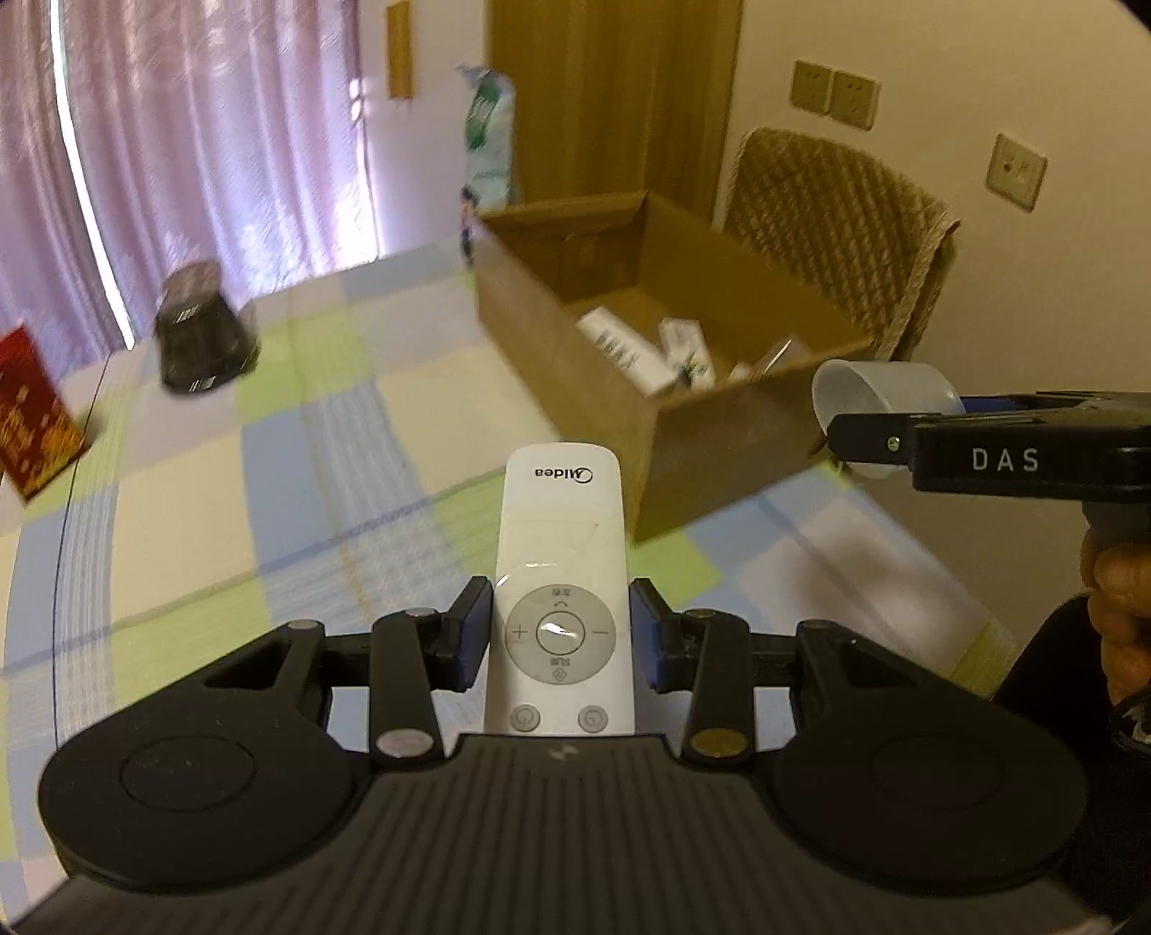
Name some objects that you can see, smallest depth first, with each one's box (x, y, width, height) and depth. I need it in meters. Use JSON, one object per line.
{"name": "brown cardboard box", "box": [476, 193, 394, 347], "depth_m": 0.327}
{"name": "small white box", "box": [578, 306, 100, 90], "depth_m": 0.396}
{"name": "small white box", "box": [659, 319, 56, 71], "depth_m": 0.500}
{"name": "wall socket", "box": [829, 72, 50, 58], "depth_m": 0.621}
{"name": "chair with beige cover", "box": [724, 128, 235, 232], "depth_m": 0.661}
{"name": "wall socket", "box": [791, 60, 42, 55], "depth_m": 0.669}

